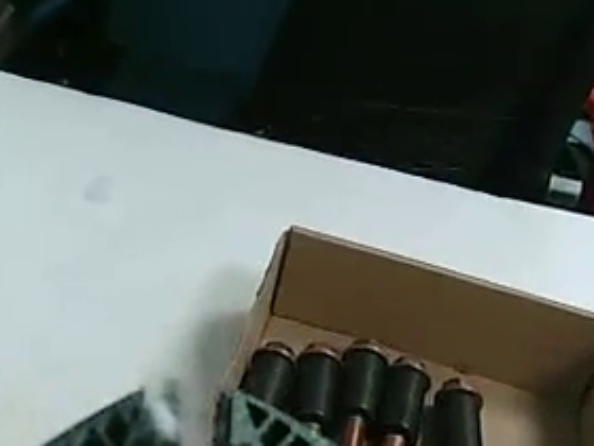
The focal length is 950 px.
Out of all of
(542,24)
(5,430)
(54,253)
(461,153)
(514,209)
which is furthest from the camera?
(461,153)

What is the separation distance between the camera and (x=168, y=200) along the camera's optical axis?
485 mm

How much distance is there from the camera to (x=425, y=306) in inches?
16.12

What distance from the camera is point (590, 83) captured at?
28.72 inches

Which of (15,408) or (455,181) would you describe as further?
(455,181)

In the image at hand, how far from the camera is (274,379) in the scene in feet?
1.229

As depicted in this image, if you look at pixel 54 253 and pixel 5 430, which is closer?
pixel 5 430

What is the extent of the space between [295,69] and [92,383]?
365 mm

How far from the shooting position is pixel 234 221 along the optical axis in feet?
1.573

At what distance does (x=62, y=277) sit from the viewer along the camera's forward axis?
16.83 inches

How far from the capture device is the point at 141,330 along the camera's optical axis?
410 millimetres

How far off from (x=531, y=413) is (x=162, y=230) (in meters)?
0.190

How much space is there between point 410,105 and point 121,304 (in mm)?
380

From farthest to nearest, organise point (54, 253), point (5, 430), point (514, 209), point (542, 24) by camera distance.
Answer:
point (542, 24)
point (514, 209)
point (54, 253)
point (5, 430)

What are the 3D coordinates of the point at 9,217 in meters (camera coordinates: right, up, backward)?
(-0.138, 0.003, -0.454)

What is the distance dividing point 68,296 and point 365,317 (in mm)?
131

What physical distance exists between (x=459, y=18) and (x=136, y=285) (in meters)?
0.346

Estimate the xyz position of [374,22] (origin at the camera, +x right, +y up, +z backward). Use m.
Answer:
(0.053, 0.137, -0.664)

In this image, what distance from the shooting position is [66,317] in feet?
1.340

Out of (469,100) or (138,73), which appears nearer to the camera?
(138,73)

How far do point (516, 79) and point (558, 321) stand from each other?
1.194ft

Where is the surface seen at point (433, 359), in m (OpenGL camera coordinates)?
(0.060, -0.060, -0.421)

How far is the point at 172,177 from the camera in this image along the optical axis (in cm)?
50.1
